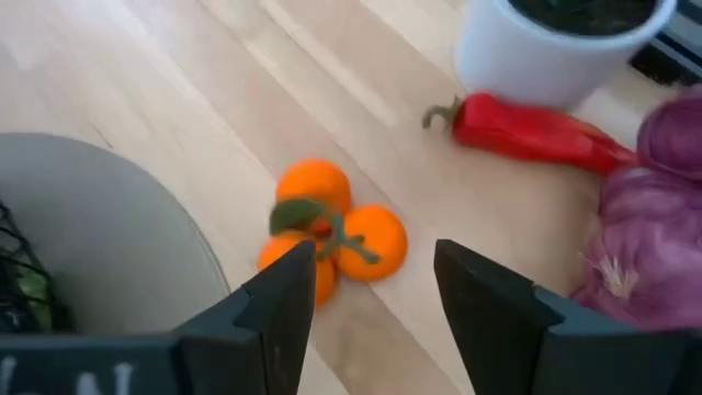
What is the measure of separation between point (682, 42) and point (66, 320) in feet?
1.482

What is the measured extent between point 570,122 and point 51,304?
34.1 cm

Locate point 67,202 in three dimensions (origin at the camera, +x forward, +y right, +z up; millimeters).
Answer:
(251, -205, -5)

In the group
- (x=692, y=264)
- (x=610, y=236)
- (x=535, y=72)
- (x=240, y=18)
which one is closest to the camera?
(x=692, y=264)

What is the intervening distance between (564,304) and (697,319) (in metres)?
0.132

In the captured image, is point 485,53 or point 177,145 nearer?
point 485,53

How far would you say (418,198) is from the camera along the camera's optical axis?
23.9 centimetres

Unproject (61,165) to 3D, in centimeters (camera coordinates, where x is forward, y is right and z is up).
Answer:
(26.1, -21.7, 2.3)

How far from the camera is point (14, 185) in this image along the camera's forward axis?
261 millimetres

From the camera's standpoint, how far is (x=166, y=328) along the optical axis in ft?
0.716

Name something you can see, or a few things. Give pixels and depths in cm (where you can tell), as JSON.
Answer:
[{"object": "purple lumpy string", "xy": [658, 209]}, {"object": "red pepper", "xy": [524, 133], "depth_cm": 22.2}]

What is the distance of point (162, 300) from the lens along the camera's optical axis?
22.4cm

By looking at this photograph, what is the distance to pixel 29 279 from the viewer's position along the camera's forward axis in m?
0.217

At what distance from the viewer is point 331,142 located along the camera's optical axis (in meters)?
0.256

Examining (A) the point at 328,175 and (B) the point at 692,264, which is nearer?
(B) the point at 692,264

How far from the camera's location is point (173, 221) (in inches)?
9.50

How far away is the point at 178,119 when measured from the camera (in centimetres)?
26.8

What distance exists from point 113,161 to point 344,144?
172 mm
